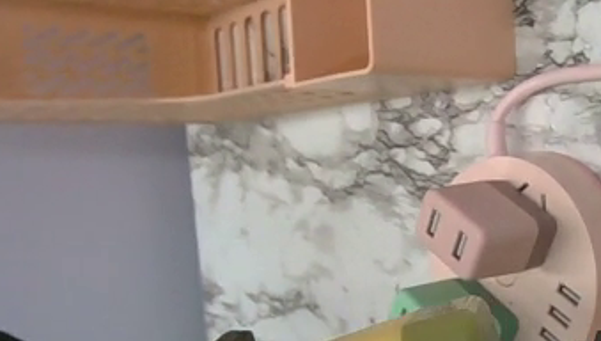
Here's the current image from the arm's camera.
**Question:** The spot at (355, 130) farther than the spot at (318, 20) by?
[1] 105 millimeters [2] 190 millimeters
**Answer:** [1]

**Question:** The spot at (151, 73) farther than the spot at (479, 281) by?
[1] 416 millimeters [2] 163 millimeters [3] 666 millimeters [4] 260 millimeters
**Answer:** [4]

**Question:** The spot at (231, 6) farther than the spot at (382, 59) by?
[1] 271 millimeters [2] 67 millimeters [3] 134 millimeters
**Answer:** [1]

